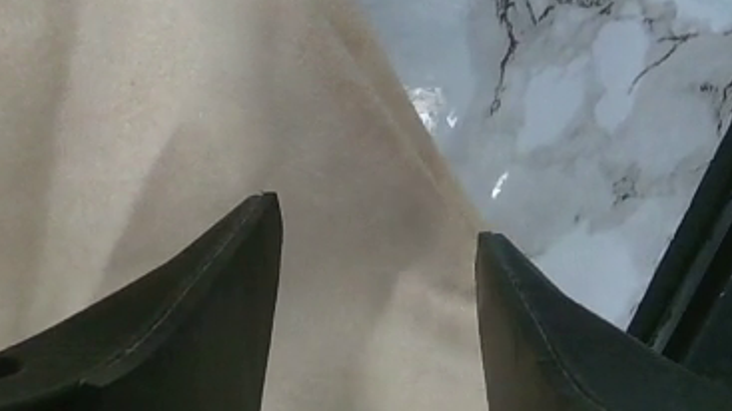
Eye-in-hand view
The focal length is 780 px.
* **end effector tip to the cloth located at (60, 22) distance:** 84 mm.
